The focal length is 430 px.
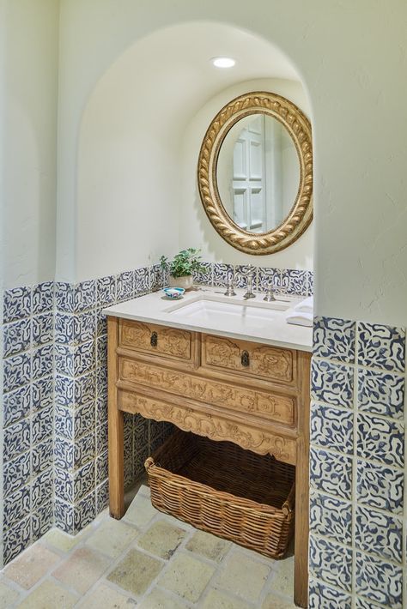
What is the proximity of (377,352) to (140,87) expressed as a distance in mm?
1393

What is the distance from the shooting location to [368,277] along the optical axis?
121 centimetres

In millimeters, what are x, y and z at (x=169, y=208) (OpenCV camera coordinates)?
(-180, -509, 2266)

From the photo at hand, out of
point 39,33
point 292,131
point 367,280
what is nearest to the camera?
point 367,280

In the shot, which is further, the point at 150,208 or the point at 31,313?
the point at 150,208

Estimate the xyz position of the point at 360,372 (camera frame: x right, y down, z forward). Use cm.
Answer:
(45, 20, 123)

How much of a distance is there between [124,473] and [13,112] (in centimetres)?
164

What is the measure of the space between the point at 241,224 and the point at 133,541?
5.02ft

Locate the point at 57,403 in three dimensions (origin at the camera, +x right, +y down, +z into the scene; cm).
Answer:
(-62, 42, 179)

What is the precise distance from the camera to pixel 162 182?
2189 millimetres

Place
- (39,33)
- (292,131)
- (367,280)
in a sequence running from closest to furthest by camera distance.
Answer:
(367,280) < (39,33) < (292,131)

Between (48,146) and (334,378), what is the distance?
1363mm

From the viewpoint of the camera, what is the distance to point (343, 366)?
1.25 metres

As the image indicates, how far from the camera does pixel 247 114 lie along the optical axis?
2.08 metres

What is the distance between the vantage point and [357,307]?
123 centimetres

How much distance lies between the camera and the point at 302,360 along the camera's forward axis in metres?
1.40

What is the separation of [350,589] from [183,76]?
6.55 ft

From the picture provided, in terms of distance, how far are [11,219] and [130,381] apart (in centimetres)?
79

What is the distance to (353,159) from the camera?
1.19 m

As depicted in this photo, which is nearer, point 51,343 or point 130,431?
point 51,343

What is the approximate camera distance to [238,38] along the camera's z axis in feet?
4.87

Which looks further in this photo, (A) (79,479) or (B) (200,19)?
(A) (79,479)

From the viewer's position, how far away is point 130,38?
1537 millimetres
